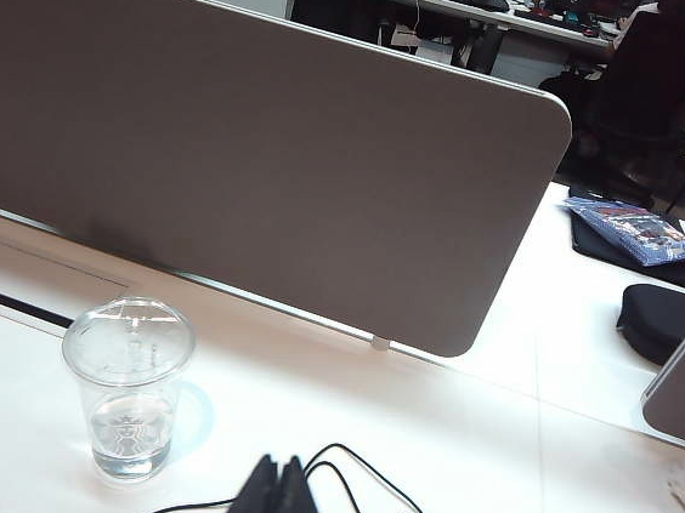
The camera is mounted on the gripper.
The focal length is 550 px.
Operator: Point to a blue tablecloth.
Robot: Not in this picture.
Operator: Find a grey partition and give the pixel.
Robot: [242, 157]
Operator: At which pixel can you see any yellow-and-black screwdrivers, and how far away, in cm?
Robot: No yellow-and-black screwdrivers in view.
